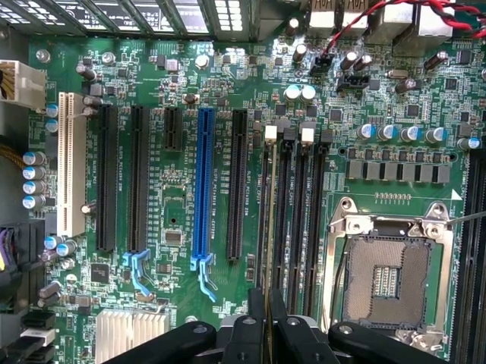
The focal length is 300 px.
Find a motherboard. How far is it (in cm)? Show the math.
Pixel: (208, 171)
Edges: (26, 199), (465, 194)
Size in pixels = sqrt((465 - 26)**2 + (199 - 194)**2) = 439 px
Actual size ~ 27.2 cm
Distance from the camera = focal length * actual size / size in pixels = 300 * 27.2 / 439 = 18.6 cm
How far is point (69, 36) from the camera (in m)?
0.186
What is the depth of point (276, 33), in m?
0.181
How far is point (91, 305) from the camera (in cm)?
19.6
